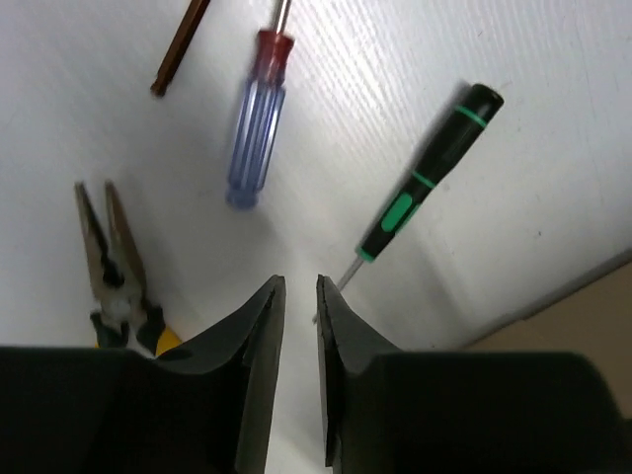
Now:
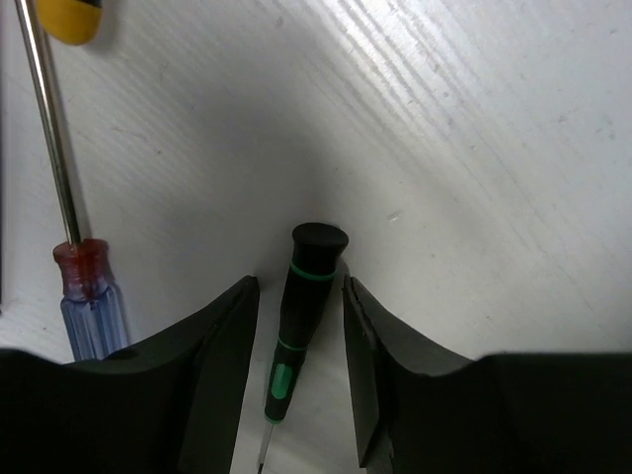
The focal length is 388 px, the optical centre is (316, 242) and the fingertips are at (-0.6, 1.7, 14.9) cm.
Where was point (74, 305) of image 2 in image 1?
[258, 88]
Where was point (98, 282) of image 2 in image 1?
[284, 75]
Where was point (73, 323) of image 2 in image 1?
[251, 104]
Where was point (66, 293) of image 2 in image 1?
[260, 73]
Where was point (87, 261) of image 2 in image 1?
[284, 49]
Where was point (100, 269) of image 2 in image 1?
[286, 63]
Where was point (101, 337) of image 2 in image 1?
[268, 126]
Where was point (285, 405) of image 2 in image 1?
[386, 241]
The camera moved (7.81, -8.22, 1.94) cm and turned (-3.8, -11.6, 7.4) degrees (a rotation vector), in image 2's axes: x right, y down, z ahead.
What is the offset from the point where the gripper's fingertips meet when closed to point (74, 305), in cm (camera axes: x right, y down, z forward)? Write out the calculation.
Match in image 1: (258, 88)
Lens distortion: small
With the camera's turn undone = (258, 88) rotated by (3.8, 11.6, -7.4) degrees = (315, 64)
Disparity in x = 315 - 74 = 241 px
Pixels from centre = 315 - 316 = -1 px
Depth = (focal length * move right - pixels from centre * move ahead) / disparity = (388 * 7.81 - (-1) * 1.94) / 241 = (3030.28 - (-1.94)) / 241 = 3032.22 / 241 = 12.6 cm
Right of the camera ≈ -8.0 cm
Down from the camera ≈ 2.1 cm
Offset = (right, down, depth) - fingertips = (-8.0, 2.1, 12.6) - (-0.6, 1.7, 14.9) = (-7.4, 0.4, -2.3) cm
Would closing now pinch that exact spot? no
